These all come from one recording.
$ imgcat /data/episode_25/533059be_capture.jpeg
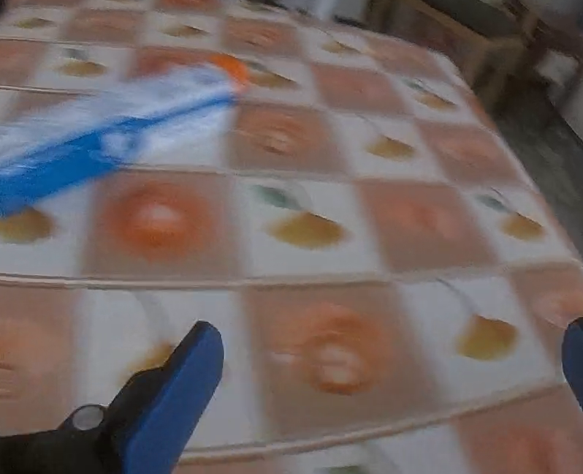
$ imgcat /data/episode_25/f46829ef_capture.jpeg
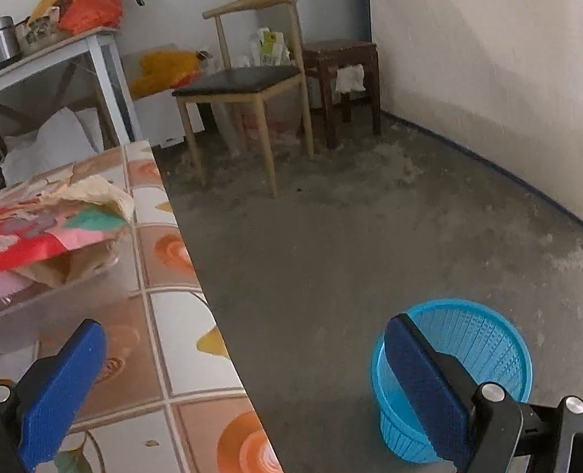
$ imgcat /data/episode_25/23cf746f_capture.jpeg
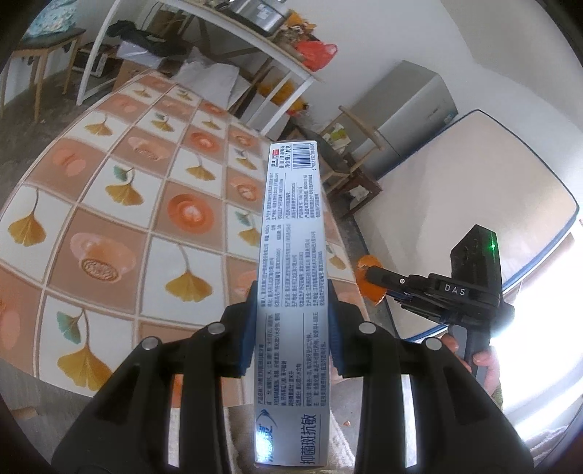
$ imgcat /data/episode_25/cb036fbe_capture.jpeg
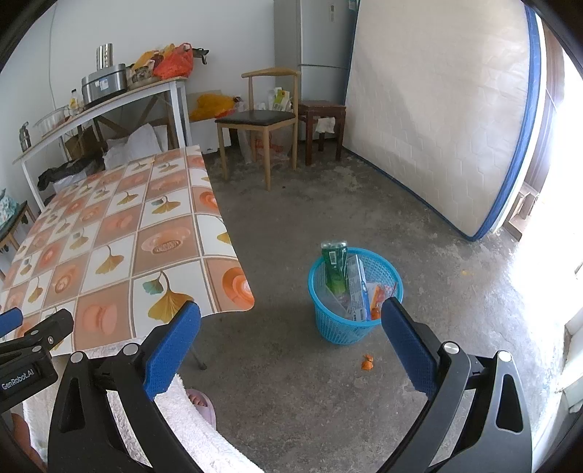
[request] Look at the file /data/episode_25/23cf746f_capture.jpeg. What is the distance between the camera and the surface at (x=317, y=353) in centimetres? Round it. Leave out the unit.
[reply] 9
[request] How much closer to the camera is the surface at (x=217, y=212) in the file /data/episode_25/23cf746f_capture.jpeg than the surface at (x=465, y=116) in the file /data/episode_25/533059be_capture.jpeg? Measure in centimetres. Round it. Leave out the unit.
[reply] 17
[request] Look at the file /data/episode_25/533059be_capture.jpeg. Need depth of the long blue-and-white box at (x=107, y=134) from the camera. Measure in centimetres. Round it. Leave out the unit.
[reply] 28
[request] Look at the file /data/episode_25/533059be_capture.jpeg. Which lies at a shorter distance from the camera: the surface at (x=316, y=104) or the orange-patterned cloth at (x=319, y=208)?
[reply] orange-patterned cloth at (x=319, y=208)
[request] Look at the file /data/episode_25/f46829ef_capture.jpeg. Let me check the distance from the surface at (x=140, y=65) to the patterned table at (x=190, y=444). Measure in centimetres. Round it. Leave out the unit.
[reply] 233
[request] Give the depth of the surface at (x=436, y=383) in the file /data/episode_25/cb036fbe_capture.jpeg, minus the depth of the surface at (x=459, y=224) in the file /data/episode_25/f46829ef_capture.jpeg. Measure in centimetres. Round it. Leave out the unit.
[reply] -96
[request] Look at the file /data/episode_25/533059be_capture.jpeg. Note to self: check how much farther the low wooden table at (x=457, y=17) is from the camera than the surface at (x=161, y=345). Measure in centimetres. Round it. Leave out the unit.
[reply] 86
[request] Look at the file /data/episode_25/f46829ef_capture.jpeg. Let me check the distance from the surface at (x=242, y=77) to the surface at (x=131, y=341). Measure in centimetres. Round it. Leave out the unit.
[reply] 119
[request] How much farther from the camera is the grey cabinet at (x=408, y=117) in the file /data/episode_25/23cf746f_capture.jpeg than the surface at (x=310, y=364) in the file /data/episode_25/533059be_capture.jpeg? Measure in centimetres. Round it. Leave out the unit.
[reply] 145
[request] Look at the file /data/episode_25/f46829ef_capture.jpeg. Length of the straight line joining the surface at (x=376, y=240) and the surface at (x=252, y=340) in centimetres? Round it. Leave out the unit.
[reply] 47
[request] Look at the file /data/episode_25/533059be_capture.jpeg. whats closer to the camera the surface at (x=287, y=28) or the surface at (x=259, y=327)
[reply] surface at (x=259, y=327)
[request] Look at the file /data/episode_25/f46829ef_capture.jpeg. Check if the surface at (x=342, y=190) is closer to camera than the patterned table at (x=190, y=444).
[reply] no
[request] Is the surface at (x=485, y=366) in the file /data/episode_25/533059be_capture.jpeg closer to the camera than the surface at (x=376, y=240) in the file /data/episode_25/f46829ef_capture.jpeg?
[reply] yes
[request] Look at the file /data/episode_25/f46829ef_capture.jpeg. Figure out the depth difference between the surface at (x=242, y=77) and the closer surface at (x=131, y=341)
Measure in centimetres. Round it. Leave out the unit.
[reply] 99
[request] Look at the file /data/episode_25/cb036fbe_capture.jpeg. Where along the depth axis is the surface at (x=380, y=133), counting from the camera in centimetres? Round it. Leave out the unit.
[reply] 140
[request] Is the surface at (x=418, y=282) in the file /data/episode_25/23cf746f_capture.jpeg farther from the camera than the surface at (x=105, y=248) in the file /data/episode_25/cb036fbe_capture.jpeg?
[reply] no
